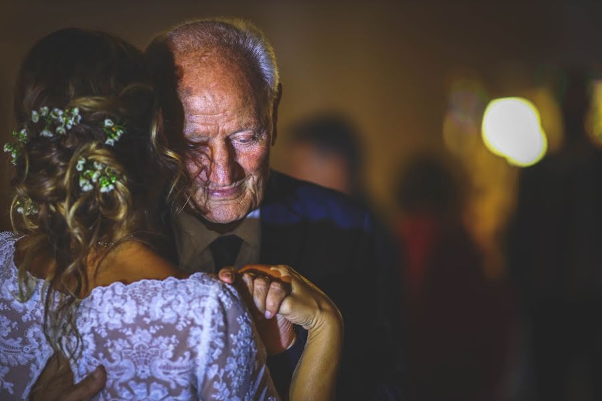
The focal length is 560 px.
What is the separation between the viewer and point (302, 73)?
4.72 meters

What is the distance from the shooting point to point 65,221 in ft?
3.76

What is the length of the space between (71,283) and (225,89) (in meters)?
0.75

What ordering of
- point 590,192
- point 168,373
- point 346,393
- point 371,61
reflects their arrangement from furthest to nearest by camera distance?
point 371,61
point 590,192
point 346,393
point 168,373

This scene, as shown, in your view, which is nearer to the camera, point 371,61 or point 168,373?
point 168,373

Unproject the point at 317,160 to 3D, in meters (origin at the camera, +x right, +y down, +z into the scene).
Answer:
(0.13, -0.31, 4.36)

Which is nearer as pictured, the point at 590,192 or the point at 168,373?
the point at 168,373

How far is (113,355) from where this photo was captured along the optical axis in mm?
1047

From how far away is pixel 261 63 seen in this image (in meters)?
1.78

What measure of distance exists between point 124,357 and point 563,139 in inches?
136

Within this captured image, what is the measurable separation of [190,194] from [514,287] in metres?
2.96

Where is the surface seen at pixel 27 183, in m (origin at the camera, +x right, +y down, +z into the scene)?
(-0.56, -0.03, 1.15)

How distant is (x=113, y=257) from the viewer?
3.71 ft

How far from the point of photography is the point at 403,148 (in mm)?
5188

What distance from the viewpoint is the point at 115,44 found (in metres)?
1.20

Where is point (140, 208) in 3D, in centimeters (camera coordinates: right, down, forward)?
(-34, 2, 119)

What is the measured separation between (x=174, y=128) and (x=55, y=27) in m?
2.81

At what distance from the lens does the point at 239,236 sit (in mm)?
1963

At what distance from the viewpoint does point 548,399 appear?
390cm

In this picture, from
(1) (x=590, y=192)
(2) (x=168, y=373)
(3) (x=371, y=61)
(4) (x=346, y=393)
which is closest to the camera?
(2) (x=168, y=373)

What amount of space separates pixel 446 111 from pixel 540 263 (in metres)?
2.09

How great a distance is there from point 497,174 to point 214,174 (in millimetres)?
5053

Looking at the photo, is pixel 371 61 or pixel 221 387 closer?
pixel 221 387
